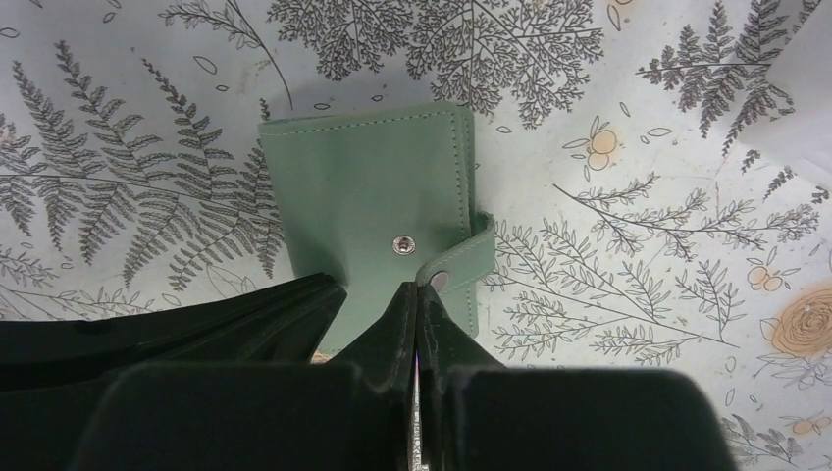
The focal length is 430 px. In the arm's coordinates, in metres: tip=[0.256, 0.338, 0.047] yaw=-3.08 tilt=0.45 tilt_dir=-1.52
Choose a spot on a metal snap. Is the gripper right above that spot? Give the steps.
Metal snap: at (402, 242)
Going straight down, the gripper lands at: (417, 262)
Gap right in the image ≈ -0.005 m
Gap up in the image ≈ 0.008 m
Image right, in the arm's axes = (cos(yaw), sin(yaw)) = (cos(-3.08), sin(-3.08)) = (-0.998, -0.062)
Image up, in the arm's axes = (-sin(yaw), cos(yaw)) = (0.062, -0.998)
Move = gap right * image right + gap up * image up = -0.005 * (-0.998, -0.062) + 0.008 * (0.062, -0.998) = (0.005, -0.008) m
Target = tip + move = (0.256, 0.338) + (0.005, -0.008) = (0.261, 0.330) m
Length of the move = sqrt(0.005^2 + (-0.008)^2) = 0.009 m
Lined up (within 0.02 m)? 0.009 < 0.02, so yes
